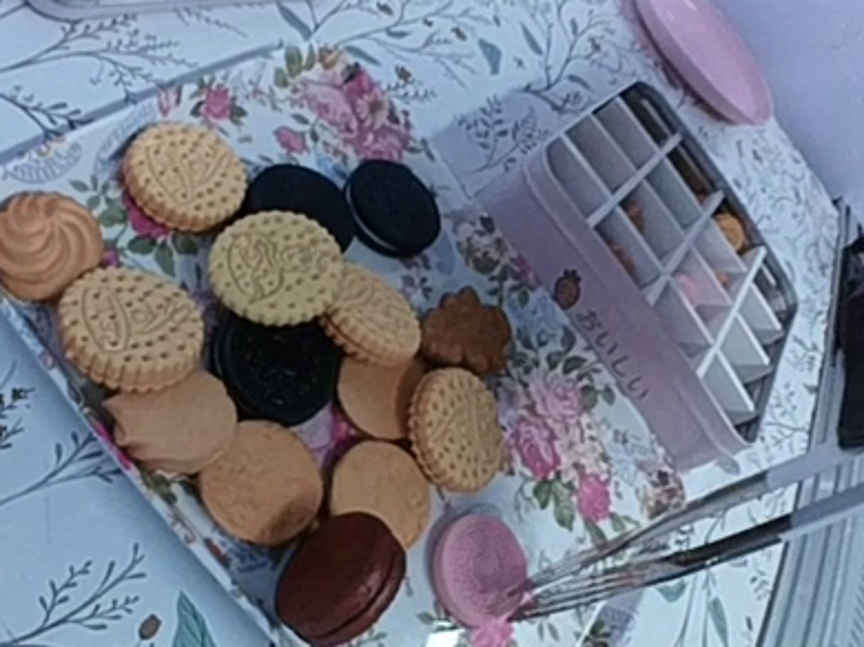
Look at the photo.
Grasp planning: width of the cookie (millimetres)? Return JSON. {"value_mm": 46}
Say the depth of the pink cookie located at (479,568). (in millimetres) Return JSON. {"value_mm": 286}
Any idea how far the cookie located at (275,264) is from the flowered tray located at (559,408) (millimetres)? Return JSON. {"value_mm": 157}
Say how far the pink cookie located at (479,568) is from the brown cookie located at (340,577). (in millimetres) Return JSON. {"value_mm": 87}
